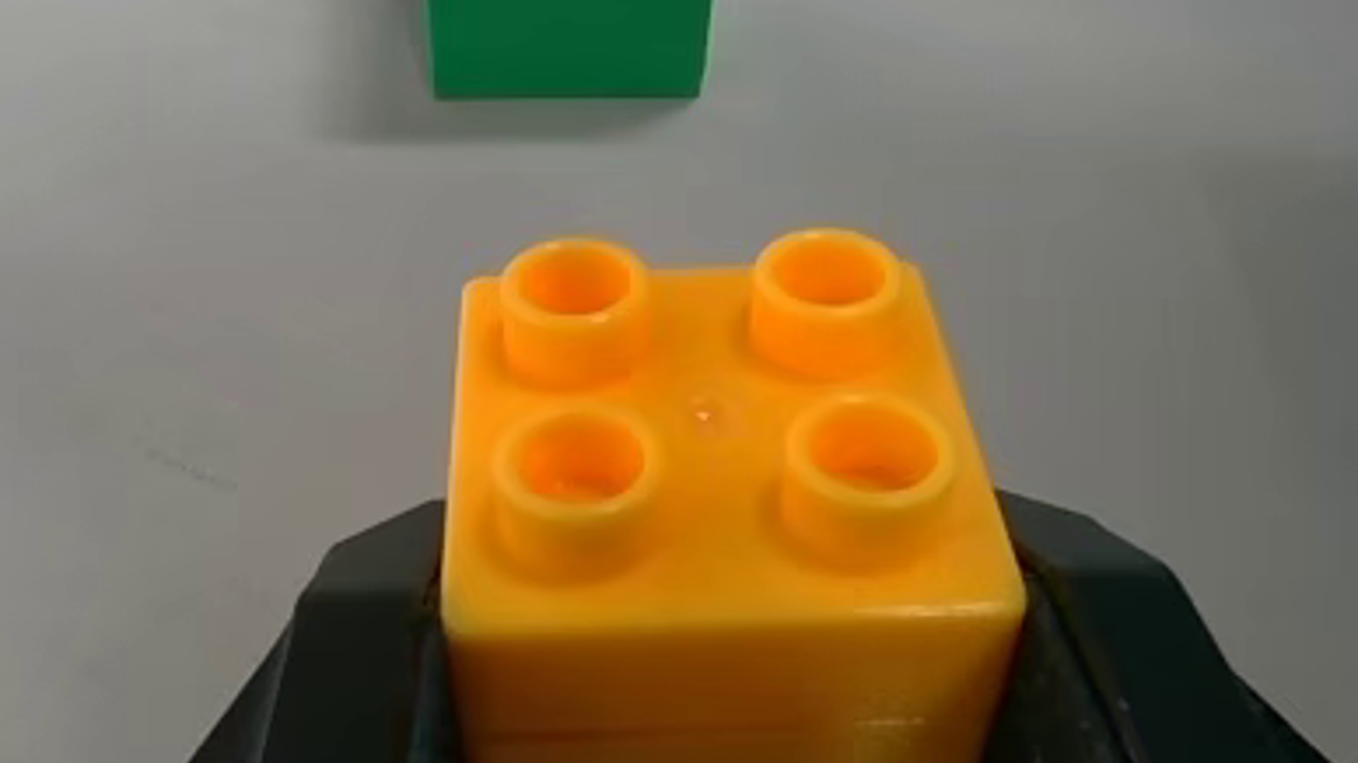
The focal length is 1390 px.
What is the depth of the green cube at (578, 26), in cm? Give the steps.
Physical size ≈ 3.1 cm
Edge pixels: (428, 26), (708, 26)
Apparent size = 708 − 428 = 280 px
Distance = focal length × physical size ÷ apparent size = 1390 × 3.1 ÷ 280 = 15.4 cm
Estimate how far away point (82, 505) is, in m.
0.123
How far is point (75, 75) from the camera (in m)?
0.160
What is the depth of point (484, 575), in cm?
7.5
